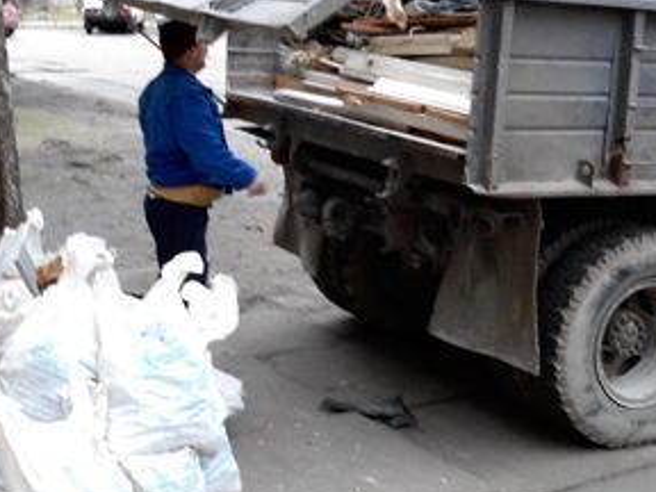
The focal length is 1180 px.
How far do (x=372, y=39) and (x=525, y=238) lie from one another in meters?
1.28

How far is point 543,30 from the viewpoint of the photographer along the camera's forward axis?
4.24 m

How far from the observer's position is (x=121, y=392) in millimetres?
3849

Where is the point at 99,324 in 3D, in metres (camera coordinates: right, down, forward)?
(-0.78, 0.27, 4.14)

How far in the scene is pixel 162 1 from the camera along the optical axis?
15.5 feet

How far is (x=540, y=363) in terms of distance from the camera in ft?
15.4

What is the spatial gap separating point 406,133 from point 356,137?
0.28 m

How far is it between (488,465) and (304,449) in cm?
75

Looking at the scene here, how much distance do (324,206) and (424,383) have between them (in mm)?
993

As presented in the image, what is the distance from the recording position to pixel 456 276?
4.82 meters

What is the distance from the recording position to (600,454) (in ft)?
16.0

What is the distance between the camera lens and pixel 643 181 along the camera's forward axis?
4609 mm

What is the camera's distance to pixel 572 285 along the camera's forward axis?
468 centimetres

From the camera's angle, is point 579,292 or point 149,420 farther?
point 579,292

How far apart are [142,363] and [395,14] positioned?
209 cm

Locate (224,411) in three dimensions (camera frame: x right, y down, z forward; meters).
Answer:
(-0.36, 0.57, 4.17)

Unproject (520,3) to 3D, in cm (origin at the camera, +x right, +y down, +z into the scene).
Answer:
(69, -87, 415)

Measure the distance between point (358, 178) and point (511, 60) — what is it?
4.14 feet

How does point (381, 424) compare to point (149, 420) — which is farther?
point (381, 424)

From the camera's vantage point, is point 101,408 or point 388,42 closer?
point 101,408

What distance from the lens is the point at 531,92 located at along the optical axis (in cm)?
426
